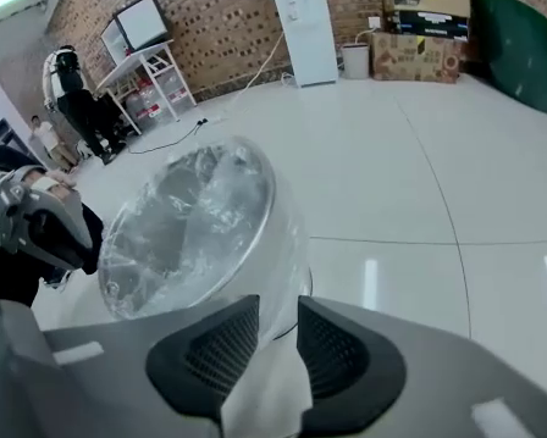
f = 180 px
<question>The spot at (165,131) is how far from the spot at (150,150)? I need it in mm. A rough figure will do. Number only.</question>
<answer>343</answer>
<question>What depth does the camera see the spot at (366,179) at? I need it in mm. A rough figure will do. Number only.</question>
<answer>509</answer>
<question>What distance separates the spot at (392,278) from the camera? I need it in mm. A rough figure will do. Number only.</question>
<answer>342</answer>
